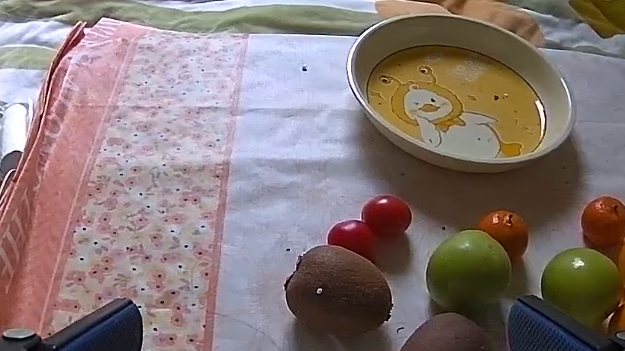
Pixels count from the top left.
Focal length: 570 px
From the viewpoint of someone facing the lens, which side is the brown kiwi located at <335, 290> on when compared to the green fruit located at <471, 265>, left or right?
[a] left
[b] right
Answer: b
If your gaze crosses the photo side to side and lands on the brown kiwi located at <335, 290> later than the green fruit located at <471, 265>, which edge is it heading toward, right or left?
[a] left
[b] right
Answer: a
